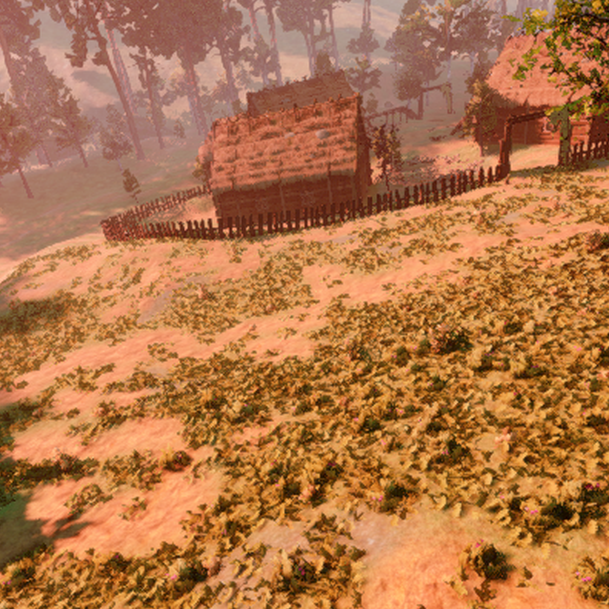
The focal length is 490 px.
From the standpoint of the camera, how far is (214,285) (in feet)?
85.3

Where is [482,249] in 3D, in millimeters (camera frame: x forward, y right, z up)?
(23183, 7807, 2272)

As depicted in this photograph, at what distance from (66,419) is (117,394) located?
6.12 ft

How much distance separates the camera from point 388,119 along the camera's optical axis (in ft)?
245

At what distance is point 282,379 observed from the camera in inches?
597

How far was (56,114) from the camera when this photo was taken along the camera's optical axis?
68.6 m

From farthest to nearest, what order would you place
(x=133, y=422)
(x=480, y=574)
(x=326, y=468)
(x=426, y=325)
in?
(x=426, y=325) → (x=133, y=422) → (x=326, y=468) → (x=480, y=574)

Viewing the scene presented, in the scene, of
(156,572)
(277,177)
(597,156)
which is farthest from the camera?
(277,177)

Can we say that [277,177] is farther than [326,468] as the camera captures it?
Yes

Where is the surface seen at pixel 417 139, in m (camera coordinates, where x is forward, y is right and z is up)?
(59.68, 12.41, 18.15)

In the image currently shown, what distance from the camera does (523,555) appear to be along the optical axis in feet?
21.5

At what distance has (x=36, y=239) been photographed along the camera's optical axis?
48.6 m

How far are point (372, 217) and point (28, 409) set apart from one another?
23523 mm

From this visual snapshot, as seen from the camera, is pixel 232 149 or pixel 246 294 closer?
pixel 246 294

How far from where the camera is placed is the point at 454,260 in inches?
906

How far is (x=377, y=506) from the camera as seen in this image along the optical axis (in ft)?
27.0

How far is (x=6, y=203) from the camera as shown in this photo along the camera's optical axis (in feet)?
206

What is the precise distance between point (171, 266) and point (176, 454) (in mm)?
17699

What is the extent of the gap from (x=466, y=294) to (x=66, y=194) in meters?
60.6

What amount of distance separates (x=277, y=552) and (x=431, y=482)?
2.93 metres

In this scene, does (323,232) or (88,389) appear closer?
(88,389)

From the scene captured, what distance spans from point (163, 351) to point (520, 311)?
44.2ft

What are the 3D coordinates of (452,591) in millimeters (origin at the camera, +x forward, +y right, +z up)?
(6203, 1945, -3775)
